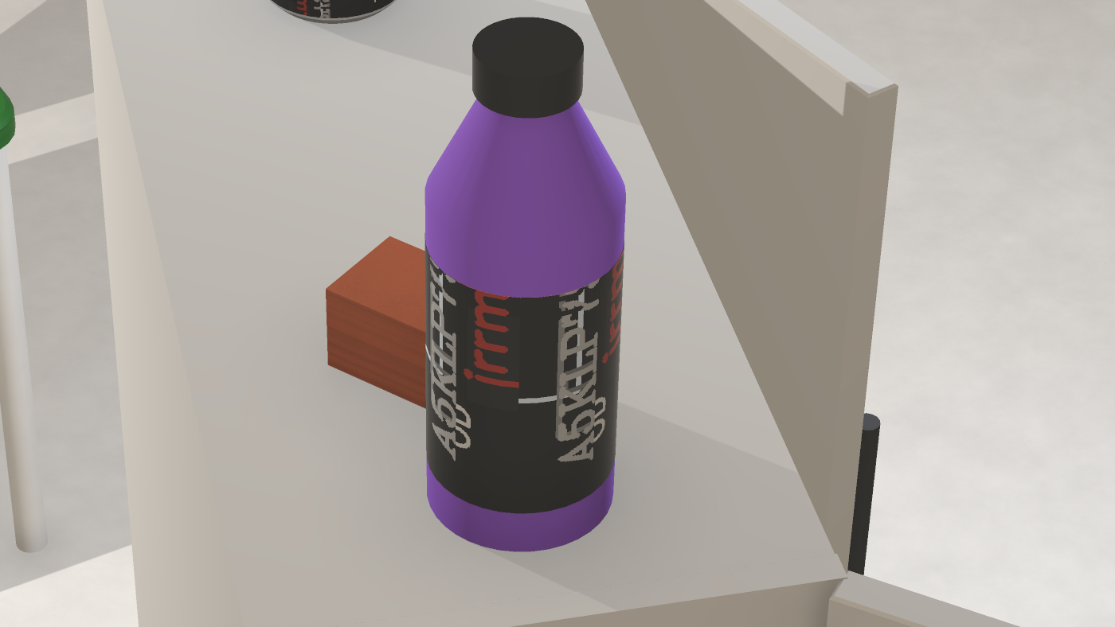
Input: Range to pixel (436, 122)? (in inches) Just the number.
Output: 43
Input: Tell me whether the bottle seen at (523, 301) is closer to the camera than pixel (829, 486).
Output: Yes.
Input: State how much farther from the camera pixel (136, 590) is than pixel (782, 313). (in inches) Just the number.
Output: 9
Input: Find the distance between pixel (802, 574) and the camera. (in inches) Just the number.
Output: 36
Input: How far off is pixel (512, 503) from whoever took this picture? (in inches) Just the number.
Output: 36
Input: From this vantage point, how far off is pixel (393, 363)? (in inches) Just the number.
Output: 38
